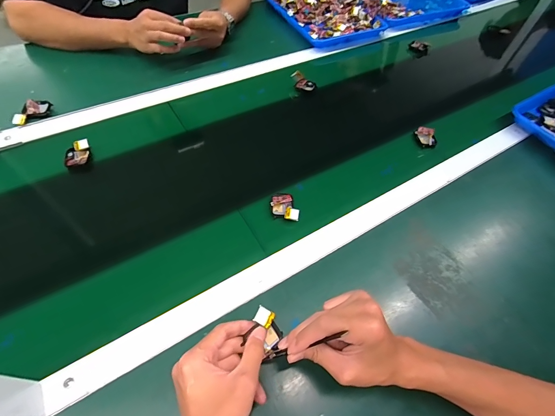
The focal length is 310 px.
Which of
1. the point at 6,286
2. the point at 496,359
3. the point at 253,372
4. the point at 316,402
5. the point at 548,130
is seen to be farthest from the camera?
the point at 548,130

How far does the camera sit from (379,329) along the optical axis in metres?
0.29

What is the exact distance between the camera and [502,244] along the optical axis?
0.49 meters

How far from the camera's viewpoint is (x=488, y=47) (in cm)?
146.3

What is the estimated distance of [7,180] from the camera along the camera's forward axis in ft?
1.79

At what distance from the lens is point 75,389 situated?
13.65 inches

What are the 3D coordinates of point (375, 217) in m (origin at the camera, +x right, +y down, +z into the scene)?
(0.258, 0.024, 0.796)

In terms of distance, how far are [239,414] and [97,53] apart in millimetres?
786

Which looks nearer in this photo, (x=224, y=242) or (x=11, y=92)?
(x=224, y=242)

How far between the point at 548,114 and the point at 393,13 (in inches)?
19.81

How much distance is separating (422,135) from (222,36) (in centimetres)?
49.5

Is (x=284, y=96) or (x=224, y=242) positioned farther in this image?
(x=284, y=96)

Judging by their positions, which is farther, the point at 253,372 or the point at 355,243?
the point at 355,243

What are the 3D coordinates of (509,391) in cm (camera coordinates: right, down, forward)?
(24.4, 19.2, 31.7)

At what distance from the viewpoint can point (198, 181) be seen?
0.91 metres

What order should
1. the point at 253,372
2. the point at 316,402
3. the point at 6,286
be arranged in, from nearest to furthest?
the point at 253,372
the point at 316,402
the point at 6,286

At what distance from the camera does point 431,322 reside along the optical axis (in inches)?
16.28

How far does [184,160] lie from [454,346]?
29.92 inches

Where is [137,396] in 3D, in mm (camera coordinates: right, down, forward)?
(-156, 212, 349)

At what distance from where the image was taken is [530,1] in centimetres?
131.1

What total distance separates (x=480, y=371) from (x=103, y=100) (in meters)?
0.77

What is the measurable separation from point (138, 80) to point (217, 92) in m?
0.17

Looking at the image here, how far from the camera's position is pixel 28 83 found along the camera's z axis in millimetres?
630
